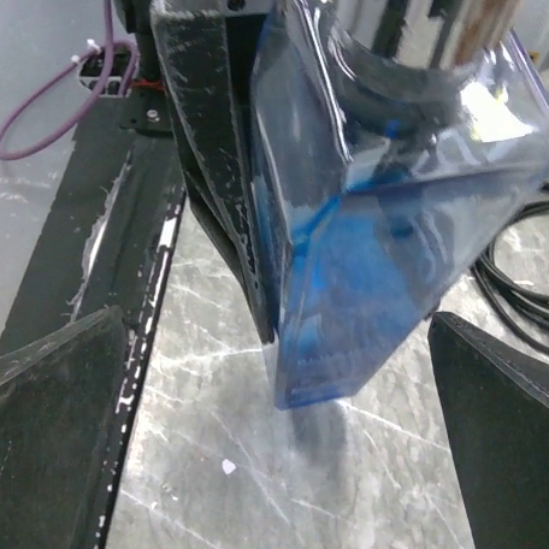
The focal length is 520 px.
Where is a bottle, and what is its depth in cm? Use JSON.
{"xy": [409, 136], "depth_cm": 10.5}
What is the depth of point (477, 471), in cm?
11.1
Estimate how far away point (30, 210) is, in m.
0.480
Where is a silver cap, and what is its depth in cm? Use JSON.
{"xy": [424, 18], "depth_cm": 9.1}
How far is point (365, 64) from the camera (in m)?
0.103
